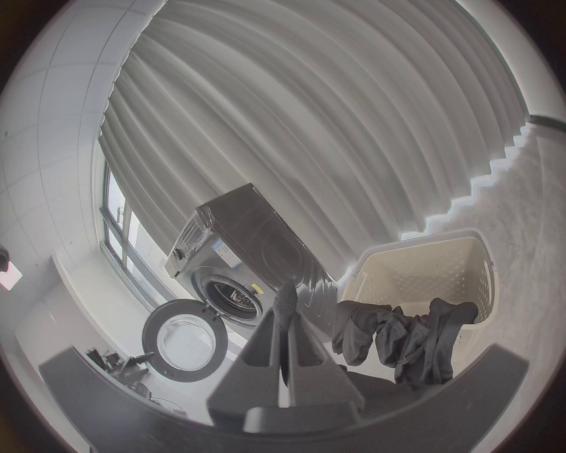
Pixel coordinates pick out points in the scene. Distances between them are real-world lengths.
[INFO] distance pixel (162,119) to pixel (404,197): 160 centimetres
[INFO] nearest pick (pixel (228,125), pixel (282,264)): pixel (282,264)
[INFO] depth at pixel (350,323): 31 centimetres
